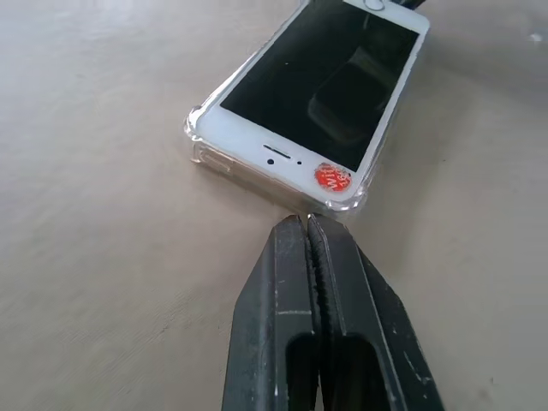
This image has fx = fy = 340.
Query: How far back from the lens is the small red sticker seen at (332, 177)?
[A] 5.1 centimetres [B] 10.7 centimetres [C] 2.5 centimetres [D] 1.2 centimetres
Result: [B]
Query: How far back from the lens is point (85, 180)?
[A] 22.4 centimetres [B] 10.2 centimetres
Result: [B]
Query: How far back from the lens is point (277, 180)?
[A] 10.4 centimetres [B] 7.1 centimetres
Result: [A]
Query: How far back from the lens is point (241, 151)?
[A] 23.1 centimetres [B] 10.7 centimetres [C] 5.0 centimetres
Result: [B]
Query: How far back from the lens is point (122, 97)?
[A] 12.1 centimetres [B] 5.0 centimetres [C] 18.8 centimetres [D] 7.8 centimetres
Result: [A]
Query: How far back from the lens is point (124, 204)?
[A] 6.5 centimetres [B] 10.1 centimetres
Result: [B]
